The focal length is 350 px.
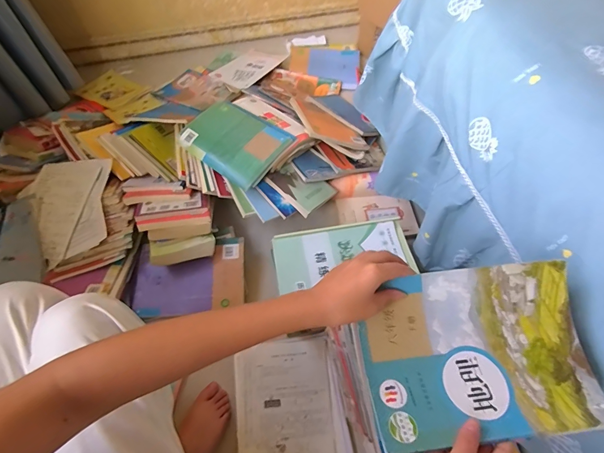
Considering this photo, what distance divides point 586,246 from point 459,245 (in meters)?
0.252

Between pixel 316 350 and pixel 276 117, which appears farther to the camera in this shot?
pixel 276 117

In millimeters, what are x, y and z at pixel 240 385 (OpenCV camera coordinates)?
(-131, 338, 750)

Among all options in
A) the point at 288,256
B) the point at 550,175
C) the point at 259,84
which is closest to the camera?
the point at 550,175

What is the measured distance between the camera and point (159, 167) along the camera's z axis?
3.204 feet

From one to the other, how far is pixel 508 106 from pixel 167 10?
4.226 ft

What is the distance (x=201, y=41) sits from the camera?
141.2 centimetres

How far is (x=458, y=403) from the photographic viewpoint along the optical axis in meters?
0.377

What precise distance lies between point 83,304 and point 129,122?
2.306 ft

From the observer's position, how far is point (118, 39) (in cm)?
139.6

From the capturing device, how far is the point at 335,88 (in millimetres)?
1268

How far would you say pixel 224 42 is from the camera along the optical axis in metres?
1.431

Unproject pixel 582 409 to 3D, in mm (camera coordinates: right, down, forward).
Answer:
(303, 198, 380)

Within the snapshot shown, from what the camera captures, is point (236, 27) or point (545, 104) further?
point (236, 27)

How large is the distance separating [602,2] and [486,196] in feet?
1.196

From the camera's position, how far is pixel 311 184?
3.083ft

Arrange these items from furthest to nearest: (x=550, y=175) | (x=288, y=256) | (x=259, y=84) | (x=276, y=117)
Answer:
(x=259, y=84), (x=276, y=117), (x=288, y=256), (x=550, y=175)

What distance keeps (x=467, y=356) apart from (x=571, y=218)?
9.01 inches

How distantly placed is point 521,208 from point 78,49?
162.3 centimetres

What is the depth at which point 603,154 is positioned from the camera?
0.431 m

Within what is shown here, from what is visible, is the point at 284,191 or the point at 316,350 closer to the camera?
the point at 316,350

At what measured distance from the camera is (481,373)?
39.9 cm

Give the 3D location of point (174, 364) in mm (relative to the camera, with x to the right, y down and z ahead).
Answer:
(-112, 121, 310)
